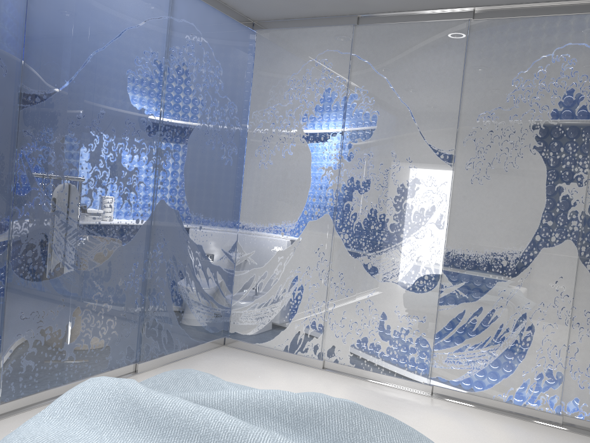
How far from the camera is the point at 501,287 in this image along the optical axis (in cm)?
385

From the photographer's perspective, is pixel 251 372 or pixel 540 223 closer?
pixel 540 223

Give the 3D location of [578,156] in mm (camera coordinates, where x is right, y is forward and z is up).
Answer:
(1834, 3636, 419)

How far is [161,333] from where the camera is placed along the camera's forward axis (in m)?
4.09

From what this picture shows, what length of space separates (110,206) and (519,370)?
2903 mm

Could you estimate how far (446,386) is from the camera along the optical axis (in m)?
4.02

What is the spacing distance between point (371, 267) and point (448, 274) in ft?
1.89

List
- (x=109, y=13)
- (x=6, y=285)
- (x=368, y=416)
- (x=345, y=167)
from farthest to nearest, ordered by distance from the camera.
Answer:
(x=345, y=167), (x=109, y=13), (x=6, y=285), (x=368, y=416)

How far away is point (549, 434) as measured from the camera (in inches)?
139

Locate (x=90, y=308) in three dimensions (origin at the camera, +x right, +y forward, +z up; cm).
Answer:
(-127, 350, -54)

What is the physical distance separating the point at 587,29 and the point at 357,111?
5.30 feet

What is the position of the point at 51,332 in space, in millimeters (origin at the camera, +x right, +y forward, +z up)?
(-1408, 3260, -643)

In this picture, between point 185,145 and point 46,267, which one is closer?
point 46,267

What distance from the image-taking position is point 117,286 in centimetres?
368

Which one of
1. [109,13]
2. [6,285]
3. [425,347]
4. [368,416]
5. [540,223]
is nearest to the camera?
[368,416]

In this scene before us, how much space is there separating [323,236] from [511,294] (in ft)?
4.70

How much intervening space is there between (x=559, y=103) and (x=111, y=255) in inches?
121

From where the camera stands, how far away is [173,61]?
390cm

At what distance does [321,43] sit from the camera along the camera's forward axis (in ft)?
14.5

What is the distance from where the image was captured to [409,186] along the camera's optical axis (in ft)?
13.5

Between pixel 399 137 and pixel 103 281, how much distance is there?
7.55ft

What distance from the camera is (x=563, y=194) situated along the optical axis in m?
3.68
